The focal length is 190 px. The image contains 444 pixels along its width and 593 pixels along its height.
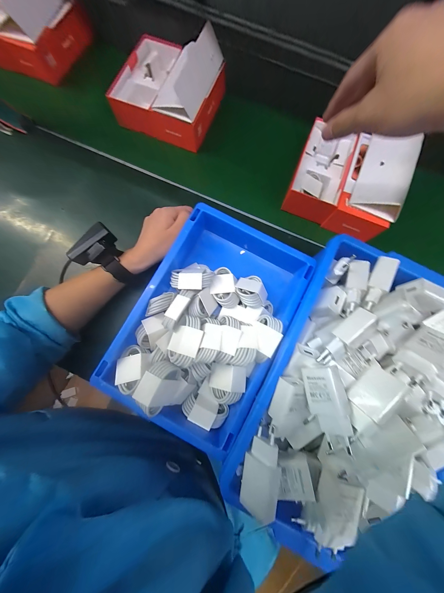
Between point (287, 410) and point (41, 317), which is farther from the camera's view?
point (41, 317)

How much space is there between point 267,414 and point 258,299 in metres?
0.150

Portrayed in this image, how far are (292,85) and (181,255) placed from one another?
474mm

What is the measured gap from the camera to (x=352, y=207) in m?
0.326

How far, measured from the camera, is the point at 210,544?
0.168 metres

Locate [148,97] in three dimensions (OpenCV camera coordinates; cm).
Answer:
(-16.5, -44.5, 42.3)

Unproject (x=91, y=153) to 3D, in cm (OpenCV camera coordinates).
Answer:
(-27.1, -29.6, 39.0)

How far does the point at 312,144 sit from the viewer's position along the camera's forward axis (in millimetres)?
378

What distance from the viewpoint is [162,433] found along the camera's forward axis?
31.8 cm

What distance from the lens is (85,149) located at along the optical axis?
0.390 meters

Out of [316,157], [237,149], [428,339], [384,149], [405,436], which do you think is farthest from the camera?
[237,149]

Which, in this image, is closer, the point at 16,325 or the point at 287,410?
the point at 287,410

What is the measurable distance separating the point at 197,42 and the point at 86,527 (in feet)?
2.067

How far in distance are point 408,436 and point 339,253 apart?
0.705ft

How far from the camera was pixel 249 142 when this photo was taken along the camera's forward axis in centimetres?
49.4

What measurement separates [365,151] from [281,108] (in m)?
0.241

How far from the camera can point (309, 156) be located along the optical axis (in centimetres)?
37.2

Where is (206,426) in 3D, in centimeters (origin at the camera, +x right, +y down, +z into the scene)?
(-2.2, 18.5, 26.9)

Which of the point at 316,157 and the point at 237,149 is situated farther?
the point at 237,149

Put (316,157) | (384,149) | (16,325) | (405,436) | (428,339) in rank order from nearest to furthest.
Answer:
(405,436) < (428,339) < (16,325) < (384,149) < (316,157)

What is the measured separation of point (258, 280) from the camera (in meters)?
0.318

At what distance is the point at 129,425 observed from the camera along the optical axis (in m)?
0.278

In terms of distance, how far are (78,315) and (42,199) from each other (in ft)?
1.139
